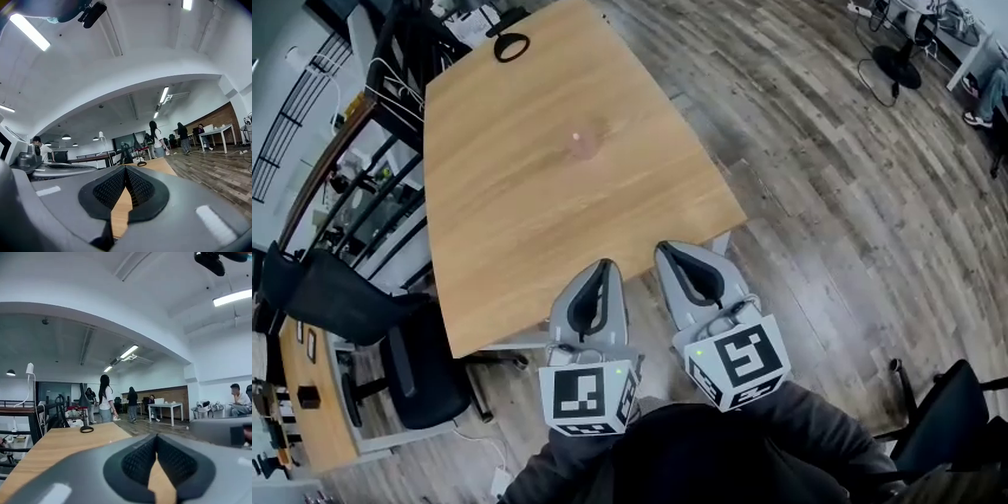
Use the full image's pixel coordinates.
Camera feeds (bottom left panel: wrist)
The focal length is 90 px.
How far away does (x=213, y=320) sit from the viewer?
1.74 metres

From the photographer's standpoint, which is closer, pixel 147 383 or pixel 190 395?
pixel 190 395

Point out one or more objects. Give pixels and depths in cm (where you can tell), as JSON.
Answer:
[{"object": "black ring", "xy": [86, 429]}, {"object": "white desk", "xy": [170, 404], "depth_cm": 263.7}]

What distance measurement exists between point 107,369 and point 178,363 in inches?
149.99

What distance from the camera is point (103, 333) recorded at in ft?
10.87

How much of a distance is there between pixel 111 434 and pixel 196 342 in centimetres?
353.6

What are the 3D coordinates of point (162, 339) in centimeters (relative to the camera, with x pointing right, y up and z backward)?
(74.0, 83.3, -179.3)

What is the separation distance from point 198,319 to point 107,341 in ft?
11.10

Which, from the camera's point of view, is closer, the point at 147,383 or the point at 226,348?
the point at 226,348

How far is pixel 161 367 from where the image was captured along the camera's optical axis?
3830 millimetres

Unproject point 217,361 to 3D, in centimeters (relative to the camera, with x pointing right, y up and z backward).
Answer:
(266.3, 60.7, -187.4)

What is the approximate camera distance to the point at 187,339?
8.518 feet

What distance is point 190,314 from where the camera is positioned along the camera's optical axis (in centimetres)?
195.9

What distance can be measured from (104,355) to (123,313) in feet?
12.25

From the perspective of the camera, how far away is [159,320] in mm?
1870

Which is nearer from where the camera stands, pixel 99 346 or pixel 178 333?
pixel 178 333

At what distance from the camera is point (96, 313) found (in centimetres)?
114.7

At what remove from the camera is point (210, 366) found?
2060mm
